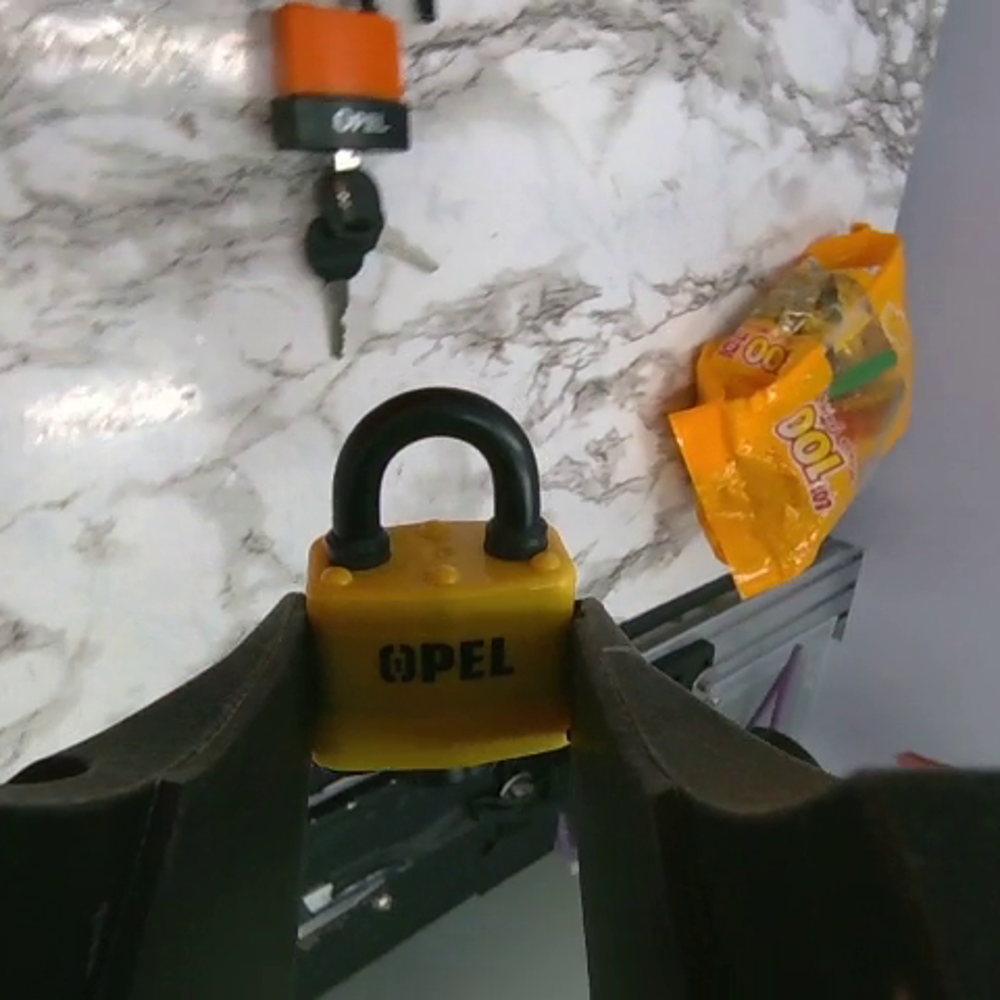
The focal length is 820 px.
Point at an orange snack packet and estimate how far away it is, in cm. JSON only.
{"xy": [805, 390], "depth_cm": 44.1}
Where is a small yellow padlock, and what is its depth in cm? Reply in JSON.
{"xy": [440, 619], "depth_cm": 12.8}
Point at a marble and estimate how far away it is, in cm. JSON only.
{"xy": [84, 401], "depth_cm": 26.5}
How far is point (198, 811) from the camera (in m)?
0.074
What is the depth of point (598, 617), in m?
0.131
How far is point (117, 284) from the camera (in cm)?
25.9
